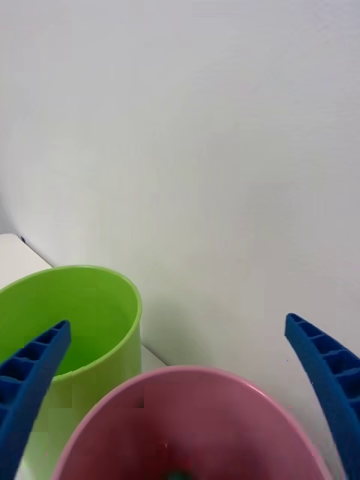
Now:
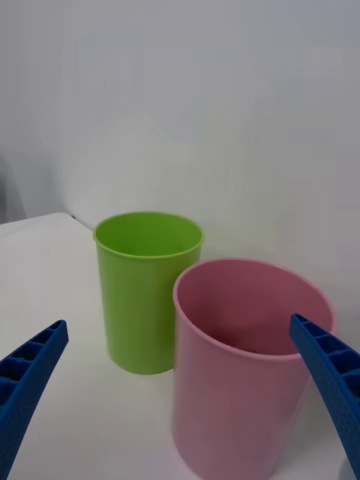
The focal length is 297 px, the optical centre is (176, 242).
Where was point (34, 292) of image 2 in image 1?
out of view
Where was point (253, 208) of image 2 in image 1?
[214, 258]
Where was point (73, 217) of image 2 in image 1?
[22, 239]
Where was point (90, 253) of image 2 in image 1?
hidden
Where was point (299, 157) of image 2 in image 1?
[272, 195]
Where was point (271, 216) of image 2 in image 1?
[239, 273]
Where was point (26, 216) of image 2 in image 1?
out of view
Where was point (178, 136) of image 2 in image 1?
[113, 154]
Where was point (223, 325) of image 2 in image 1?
[173, 447]
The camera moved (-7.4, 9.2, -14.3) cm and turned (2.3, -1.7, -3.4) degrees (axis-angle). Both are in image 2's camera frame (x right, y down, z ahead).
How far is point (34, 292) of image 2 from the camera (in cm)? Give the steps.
Match in image 1: out of view, so can't triangulate
Depth ≈ 64.4 cm
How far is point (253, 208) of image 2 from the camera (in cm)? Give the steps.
Match in image 1: (214, 258)
Lens distortion: small
Without the rotation = (214, 258) rotated by (-2.3, 1.7, 3.4) degrees = (222, 273)
Shift in y = 273 - 208 = 65 px
Pixels from centre = 273 - 242 = 31 px
Depth = (focal length × move down - pixels from centre × move ahead) / shift = (297 × 9.2 - 31 × (-14.3)) / 65 = (2732.4 - (-443.3)) / 65 = 3175.7 / 65 = 48.9 cm
